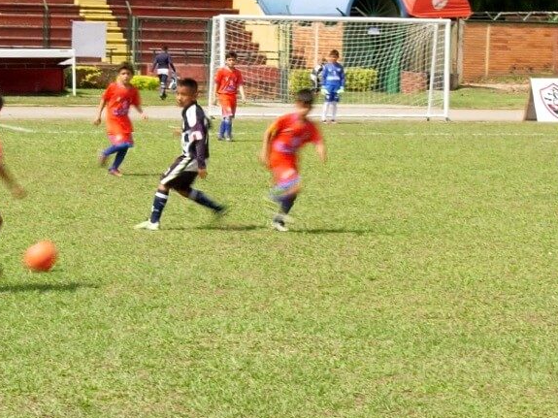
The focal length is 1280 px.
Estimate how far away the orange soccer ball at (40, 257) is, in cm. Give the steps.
Edge pixels: (23, 256), (57, 256)
True span ~ 26.8 cm
Span in pixels = 57 - 23 = 34 px
Depth = focal length * true span / span in pixels = 1280 * 26.8 / 34 = 1008.9 cm
